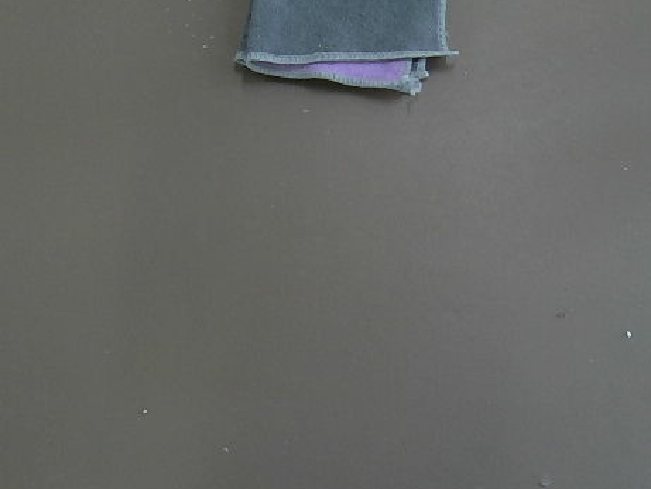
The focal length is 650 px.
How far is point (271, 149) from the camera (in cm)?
41.1
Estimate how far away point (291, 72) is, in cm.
41.7
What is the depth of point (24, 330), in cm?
39.1
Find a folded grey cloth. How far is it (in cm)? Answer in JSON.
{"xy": [345, 27], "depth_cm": 41.9}
